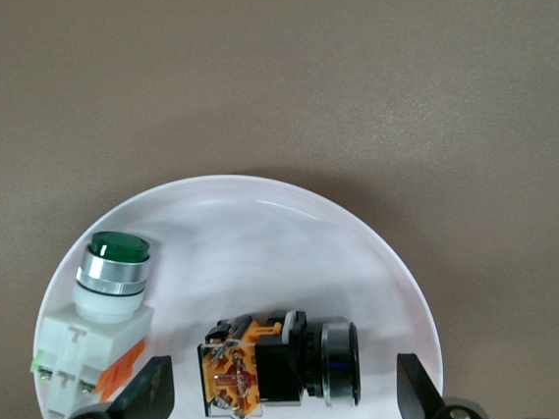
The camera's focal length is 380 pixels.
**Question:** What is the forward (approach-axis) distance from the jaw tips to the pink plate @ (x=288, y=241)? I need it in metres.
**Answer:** 0.017 metres

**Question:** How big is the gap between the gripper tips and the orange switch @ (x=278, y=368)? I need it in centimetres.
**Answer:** 0.7 centimetres

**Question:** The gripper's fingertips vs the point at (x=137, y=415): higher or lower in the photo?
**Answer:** higher

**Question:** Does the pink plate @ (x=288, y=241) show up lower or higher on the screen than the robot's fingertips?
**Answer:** higher

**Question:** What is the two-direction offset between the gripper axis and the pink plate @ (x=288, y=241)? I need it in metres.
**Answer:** right by 0.001 metres, up by 0.050 metres

